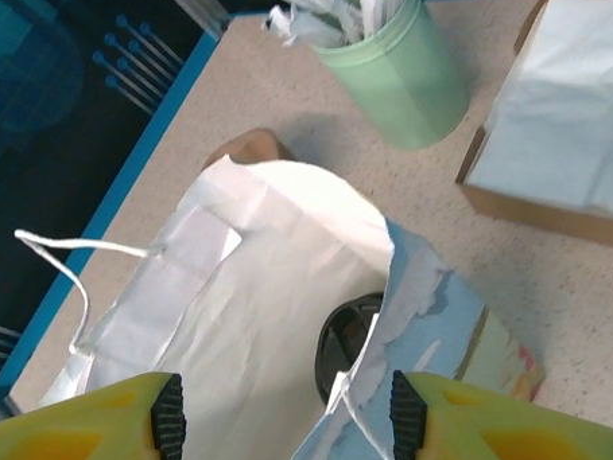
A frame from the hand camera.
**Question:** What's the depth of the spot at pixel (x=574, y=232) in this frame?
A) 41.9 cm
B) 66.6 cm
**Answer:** A

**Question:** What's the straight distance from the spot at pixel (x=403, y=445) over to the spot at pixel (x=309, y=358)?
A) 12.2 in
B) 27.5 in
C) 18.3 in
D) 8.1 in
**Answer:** A

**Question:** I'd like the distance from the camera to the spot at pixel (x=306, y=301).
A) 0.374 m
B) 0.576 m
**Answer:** A

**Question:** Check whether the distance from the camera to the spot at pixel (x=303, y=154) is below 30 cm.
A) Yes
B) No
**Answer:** B

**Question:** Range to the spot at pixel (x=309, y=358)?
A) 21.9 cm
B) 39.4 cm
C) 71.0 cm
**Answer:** B

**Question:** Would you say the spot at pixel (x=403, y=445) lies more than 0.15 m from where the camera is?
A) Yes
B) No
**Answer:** B

